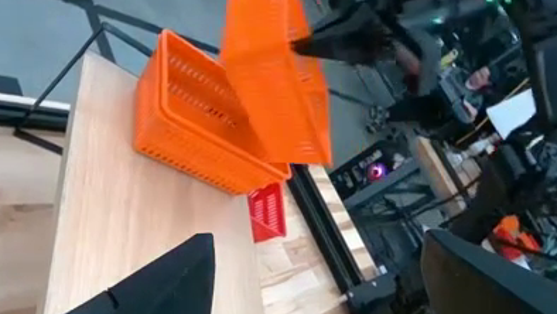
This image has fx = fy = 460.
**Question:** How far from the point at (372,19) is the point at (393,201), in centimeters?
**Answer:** 253.6cm

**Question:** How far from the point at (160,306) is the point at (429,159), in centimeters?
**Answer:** 215.4cm

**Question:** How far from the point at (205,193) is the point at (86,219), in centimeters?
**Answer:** 13.7cm

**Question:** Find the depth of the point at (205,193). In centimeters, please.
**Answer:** 44.5cm

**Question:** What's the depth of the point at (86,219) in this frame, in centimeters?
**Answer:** 32.6cm

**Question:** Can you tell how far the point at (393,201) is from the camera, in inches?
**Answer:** 111.9in

